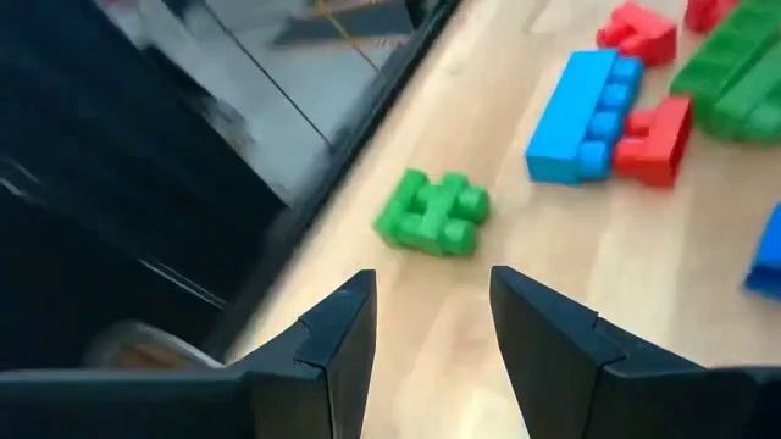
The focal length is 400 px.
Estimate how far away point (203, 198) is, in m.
1.420
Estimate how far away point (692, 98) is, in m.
0.278
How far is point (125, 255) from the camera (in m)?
1.149
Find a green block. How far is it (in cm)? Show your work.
Location: (432, 215)
Edges: (388, 200), (481, 222)
Apparent size = sqrt((481 - 388)^2 + (222 - 200)^2) = 96 px
Actual size ≈ 7.9 cm
Depth = focal length * actual size / apparent size = 400 * 7.9 / 96 = 32.9 cm
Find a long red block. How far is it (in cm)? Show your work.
Location: (638, 32)
Edges: (610, 22), (676, 48)
Apparent size = sqrt((676 - 610)^2 + (48 - 22)^2) = 71 px
Actual size ≈ 6.0 cm
Depth = focal length * actual size / apparent size = 400 * 6.0 / 71 = 33.8 cm
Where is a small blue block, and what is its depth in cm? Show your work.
Location: (576, 134)
Edges: (548, 105), (620, 131)
Apparent size = sqrt((620 - 548)^2 + (131 - 105)^2) = 77 px
Actual size ≈ 6.0 cm
Depth = focal length * actual size / apparent size = 400 * 6.0 / 77 = 31.2 cm
